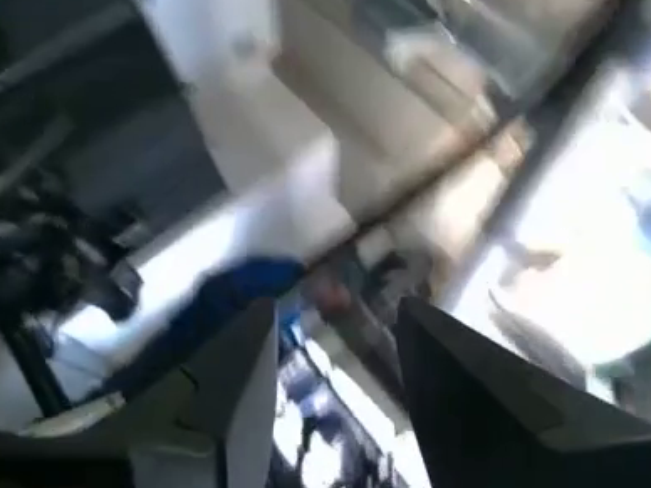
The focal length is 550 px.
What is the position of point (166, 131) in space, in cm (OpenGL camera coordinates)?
(-90.8, 64.2, -305.9)

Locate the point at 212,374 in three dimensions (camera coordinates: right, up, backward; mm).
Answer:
(-15, -17, -71)

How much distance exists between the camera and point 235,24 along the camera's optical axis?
381.0 cm

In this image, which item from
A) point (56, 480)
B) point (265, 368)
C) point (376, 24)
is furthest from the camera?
point (376, 24)

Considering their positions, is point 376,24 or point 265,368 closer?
point 265,368

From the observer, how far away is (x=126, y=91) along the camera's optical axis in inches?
109.10

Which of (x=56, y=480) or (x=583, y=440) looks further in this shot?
(x=583, y=440)

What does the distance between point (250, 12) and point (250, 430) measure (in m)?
4.159

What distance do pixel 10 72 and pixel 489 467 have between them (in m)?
2.766

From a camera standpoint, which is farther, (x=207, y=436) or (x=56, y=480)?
(x=207, y=436)

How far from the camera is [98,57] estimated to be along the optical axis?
2.585 meters

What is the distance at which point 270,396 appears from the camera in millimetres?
88

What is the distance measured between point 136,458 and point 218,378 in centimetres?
3.6

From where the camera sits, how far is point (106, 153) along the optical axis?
2.821 m

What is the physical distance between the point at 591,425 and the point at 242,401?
0.131ft

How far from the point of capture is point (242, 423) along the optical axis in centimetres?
6.6

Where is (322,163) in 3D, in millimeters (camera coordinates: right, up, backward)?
(-25, 628, -4247)

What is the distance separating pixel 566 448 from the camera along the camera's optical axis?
57 millimetres

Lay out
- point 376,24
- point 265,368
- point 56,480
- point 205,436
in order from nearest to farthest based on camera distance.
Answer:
point 56,480, point 205,436, point 265,368, point 376,24

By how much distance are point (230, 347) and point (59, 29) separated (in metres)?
2.778

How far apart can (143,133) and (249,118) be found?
134.6cm

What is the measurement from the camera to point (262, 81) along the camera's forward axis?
13.823ft

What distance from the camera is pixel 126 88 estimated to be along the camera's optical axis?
2767 mm
